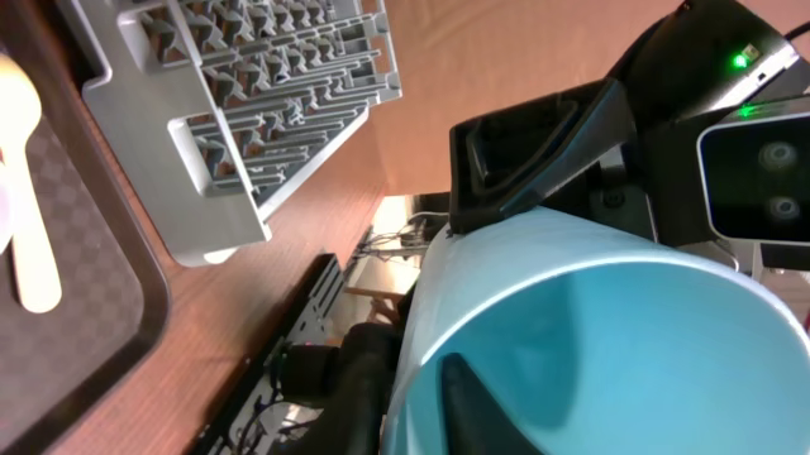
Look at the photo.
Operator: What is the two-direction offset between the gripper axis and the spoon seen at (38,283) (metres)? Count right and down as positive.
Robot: [-0.235, 0.073]
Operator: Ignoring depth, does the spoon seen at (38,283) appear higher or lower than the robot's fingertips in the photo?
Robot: higher
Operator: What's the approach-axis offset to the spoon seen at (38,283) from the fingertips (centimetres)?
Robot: 14.5
